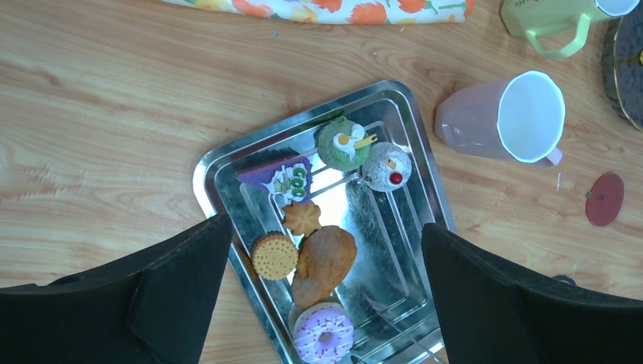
Operator: What advance is still needed to bring the fingertips level with the donut @ <324, 333>? [inches] Round it.
Robot: 1
Operator: If we only count the gripper's forward direction, how far is the green cake @ <342, 143> from the fingertips? [inches] Round it.
Robot: 6
Operator: does the gripper's pointing line pass within 2 in of the green cake @ <342, 143>
(Y/N)
Robot: N
